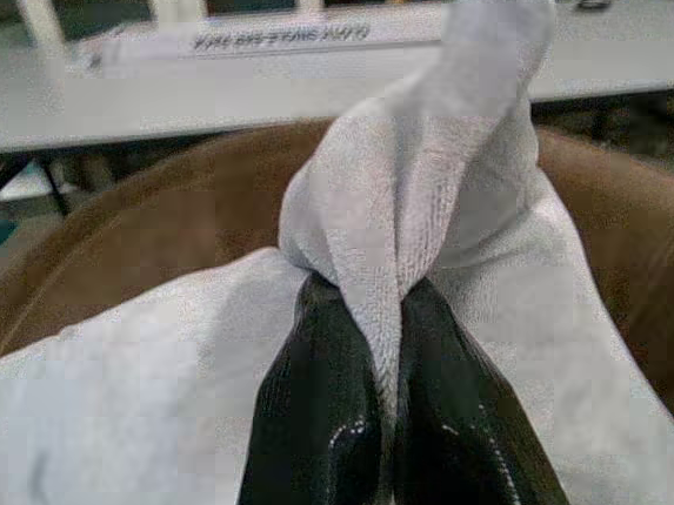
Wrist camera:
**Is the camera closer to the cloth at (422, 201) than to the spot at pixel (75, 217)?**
Yep

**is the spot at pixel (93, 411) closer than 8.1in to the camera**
Yep

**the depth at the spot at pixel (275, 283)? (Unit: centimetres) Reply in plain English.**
Seen from the camera, the spot at pixel (275, 283) lies at a depth of 11.8cm.

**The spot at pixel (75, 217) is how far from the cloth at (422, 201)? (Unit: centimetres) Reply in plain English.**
Measured point to point, the cloth at (422, 201) and the spot at pixel (75, 217) are 51.6cm apart.

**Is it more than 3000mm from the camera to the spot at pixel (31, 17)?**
Nope

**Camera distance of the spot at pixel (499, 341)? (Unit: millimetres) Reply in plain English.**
The z-distance from the camera to the spot at pixel (499, 341) is 109mm.

